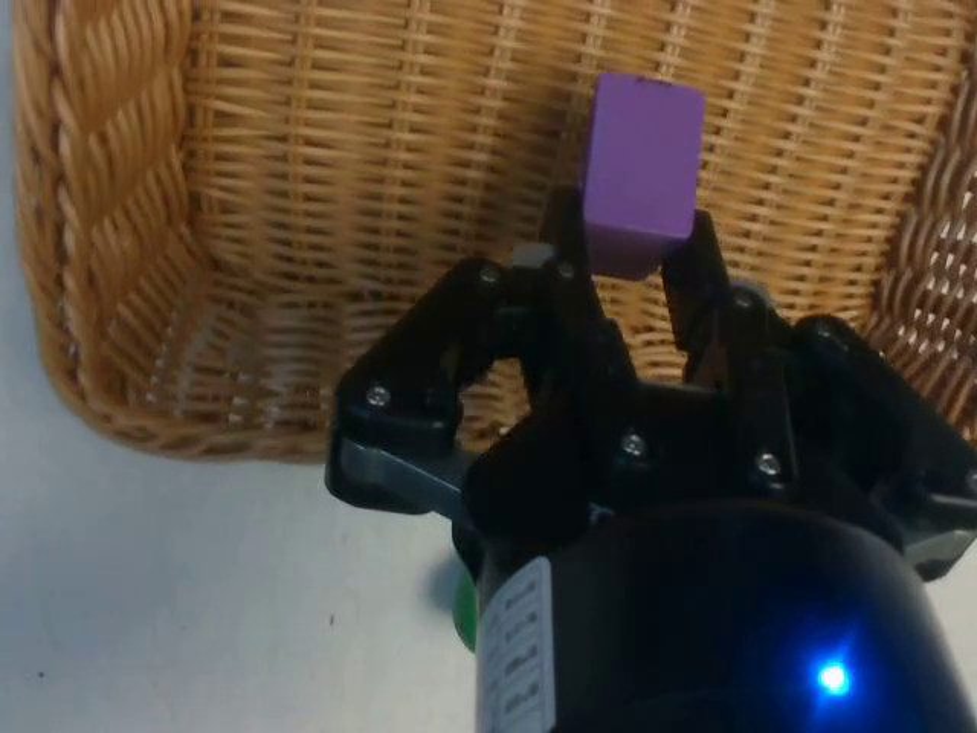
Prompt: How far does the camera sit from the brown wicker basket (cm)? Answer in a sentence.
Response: As far as I can tell, the brown wicker basket is 26.8 centimetres from the camera.

